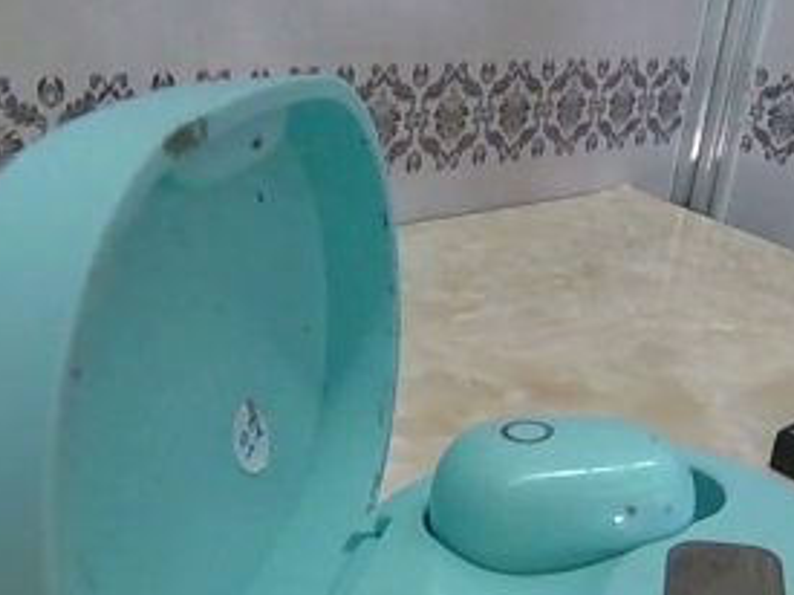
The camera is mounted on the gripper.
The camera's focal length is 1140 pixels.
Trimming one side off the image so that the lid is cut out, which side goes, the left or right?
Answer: left
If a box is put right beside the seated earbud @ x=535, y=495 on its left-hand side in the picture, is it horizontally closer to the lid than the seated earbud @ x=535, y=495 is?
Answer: yes
